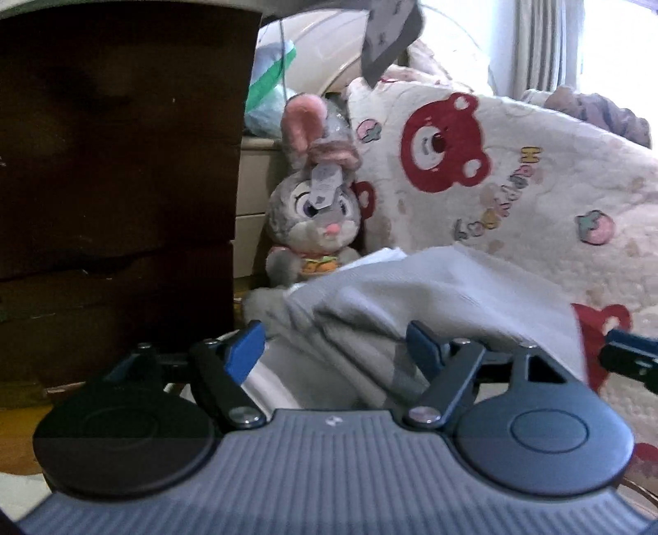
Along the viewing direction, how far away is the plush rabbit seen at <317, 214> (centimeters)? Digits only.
55
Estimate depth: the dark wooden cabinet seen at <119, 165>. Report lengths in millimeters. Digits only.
248
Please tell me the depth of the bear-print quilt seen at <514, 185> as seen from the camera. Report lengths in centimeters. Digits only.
48
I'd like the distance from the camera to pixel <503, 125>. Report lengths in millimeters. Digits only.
496
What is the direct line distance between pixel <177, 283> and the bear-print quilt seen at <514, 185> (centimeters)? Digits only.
57
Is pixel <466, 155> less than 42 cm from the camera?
no
